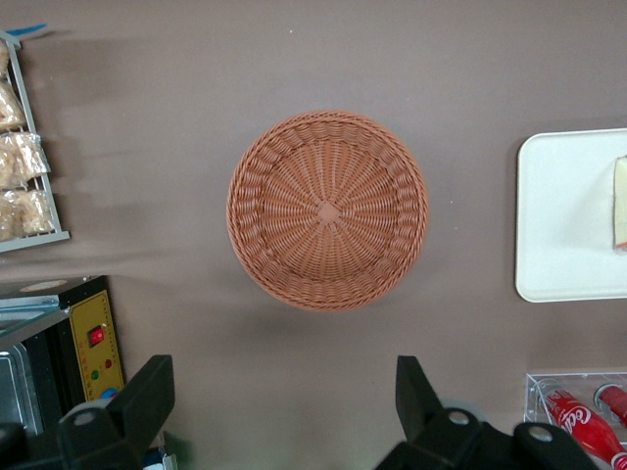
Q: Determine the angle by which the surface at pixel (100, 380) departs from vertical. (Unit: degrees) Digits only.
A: 2
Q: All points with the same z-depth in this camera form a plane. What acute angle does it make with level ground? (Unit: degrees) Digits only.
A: 8
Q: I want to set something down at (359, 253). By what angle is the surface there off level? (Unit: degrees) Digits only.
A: 5
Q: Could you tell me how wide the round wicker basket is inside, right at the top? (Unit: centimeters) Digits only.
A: 27.6
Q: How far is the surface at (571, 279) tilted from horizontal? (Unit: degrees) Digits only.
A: 0
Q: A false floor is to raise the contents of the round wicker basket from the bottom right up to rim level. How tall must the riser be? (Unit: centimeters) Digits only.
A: 4.6
